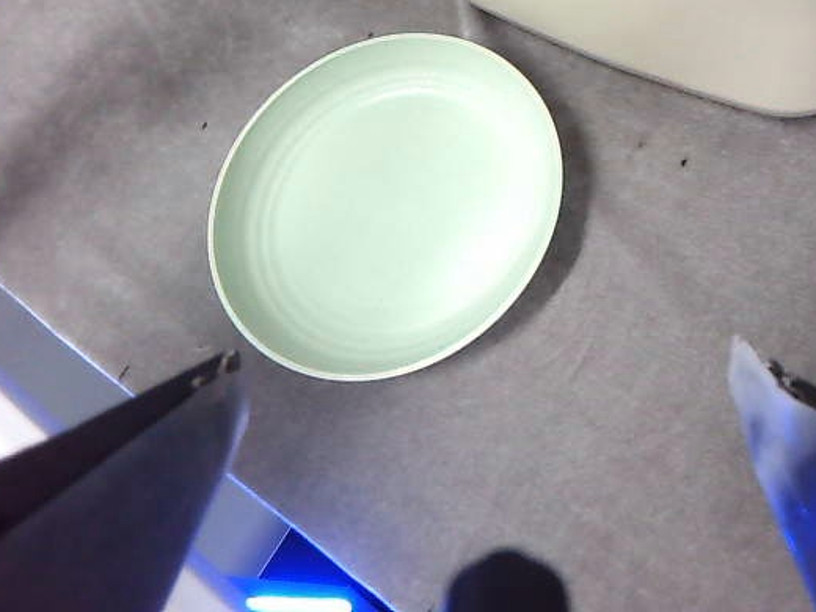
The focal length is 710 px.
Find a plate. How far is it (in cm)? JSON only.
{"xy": [385, 204], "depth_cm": 39.0}
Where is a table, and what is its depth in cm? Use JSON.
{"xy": [686, 281], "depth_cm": 34.2}
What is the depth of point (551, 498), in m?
0.322
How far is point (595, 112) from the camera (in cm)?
38.8
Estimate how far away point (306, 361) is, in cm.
35.0
